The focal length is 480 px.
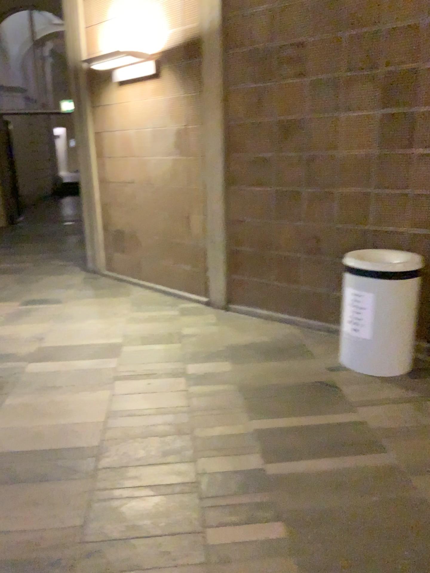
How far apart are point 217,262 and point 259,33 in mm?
1788

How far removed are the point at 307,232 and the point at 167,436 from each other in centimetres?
189

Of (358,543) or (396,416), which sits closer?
(358,543)

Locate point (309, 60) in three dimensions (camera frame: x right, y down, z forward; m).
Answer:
(0.66, -1.52, 3.31)

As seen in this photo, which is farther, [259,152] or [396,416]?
[259,152]

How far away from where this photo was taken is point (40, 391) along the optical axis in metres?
2.90

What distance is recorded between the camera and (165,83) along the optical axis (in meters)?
4.14

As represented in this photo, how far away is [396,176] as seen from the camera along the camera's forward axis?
3148 mm

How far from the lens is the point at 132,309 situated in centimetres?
440

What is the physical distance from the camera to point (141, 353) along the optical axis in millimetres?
3438

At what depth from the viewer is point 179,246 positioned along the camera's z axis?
440 cm

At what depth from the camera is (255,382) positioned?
2.99 m

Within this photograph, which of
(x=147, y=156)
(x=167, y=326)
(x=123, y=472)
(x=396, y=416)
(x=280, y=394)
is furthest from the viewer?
(x=147, y=156)

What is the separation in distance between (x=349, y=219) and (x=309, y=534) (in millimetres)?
2201

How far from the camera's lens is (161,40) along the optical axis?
4.02 metres

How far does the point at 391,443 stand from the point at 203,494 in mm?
974

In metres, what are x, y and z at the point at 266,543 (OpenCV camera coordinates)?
(0.19, 0.96, 1.73)

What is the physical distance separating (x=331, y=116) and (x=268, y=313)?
1.60 metres

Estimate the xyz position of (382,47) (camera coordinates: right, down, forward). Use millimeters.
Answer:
(1072, -1480, 3029)

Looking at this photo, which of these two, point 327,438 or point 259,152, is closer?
point 327,438

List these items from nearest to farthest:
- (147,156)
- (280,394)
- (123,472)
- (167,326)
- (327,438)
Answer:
(123,472)
(327,438)
(280,394)
(167,326)
(147,156)

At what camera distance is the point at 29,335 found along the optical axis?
3.82 metres

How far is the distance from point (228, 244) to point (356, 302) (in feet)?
4.61
